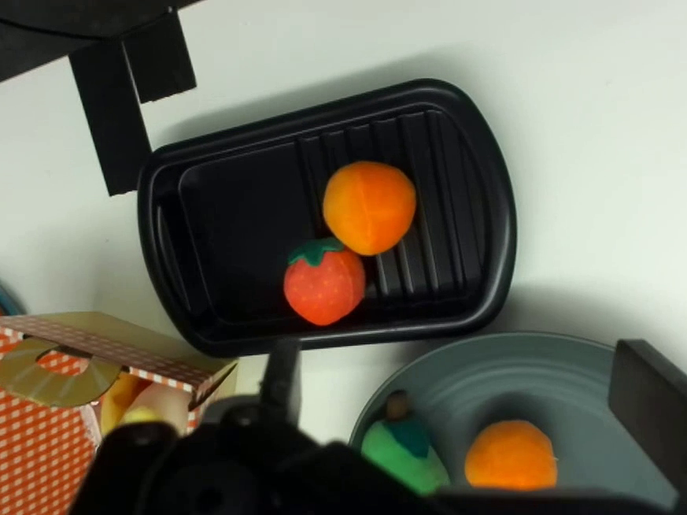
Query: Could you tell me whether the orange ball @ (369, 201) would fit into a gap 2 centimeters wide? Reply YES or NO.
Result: NO
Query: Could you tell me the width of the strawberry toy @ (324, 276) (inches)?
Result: The strawberry toy @ (324, 276) is roughly 2.0 inches across.
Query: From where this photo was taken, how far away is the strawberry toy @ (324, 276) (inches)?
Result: In this image, the depth of the strawberry toy @ (324, 276) is roughly 13.6 inches.
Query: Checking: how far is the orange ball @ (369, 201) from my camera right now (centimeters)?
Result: The orange ball @ (369, 201) appears at a camera distance of 32.9 centimeters.
